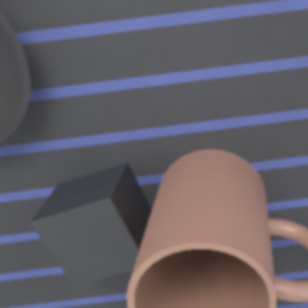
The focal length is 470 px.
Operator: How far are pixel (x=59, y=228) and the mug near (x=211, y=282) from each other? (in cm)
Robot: 8.6 centimetres
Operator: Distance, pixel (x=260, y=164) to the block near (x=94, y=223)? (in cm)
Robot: 10.0 centimetres
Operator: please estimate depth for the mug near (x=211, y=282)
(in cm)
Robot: 26.3 centimetres
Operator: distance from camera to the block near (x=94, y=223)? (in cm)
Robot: 25.9 centimetres
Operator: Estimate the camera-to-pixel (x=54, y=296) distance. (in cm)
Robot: 34.2 centimetres
